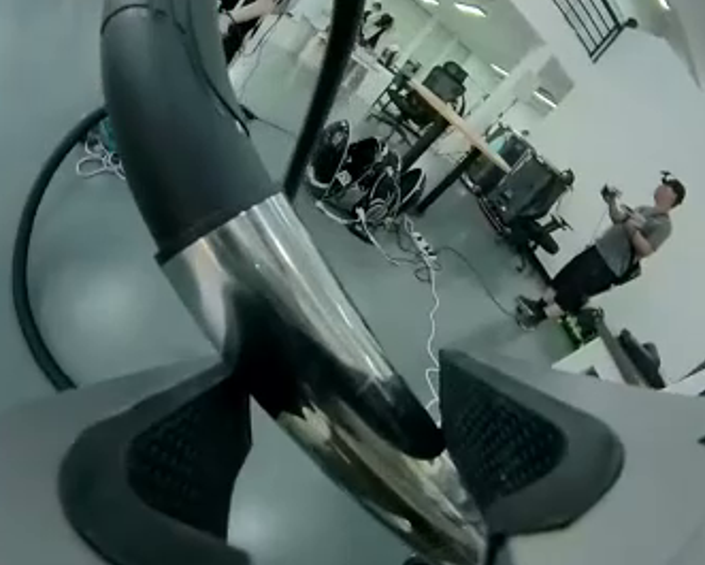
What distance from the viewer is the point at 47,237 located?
0.70 metres

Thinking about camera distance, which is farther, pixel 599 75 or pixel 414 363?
pixel 599 75

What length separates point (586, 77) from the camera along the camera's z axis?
3.75 meters

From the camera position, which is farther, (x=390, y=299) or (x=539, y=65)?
(x=539, y=65)

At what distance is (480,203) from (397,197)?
120.07 inches

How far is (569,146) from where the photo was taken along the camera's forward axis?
12.707 ft

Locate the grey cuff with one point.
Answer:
(188, 86)

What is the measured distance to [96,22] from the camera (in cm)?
125.0

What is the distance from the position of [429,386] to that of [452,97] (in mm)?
3281

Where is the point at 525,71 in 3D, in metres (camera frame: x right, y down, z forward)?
(2.635, -2.992, 3.756)

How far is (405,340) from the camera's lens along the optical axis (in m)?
1.49

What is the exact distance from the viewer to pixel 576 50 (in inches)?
139.85

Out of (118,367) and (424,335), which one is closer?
(118,367)

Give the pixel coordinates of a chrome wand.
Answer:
(307, 320)

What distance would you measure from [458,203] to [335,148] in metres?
2.46

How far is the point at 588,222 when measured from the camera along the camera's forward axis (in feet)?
11.49

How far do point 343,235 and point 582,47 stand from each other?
527.8 centimetres

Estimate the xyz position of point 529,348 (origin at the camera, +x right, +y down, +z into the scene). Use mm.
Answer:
(1330, 548, 2344)

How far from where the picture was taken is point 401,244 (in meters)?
2.02
